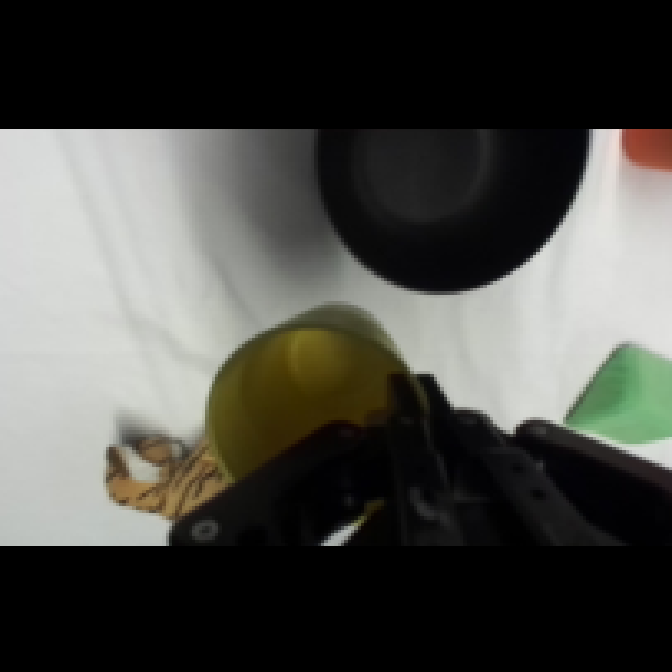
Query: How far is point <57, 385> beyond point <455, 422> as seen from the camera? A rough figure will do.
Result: 9 inches
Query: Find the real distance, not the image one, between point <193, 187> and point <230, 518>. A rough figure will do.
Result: 10 inches
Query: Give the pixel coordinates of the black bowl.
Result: <455, 200>
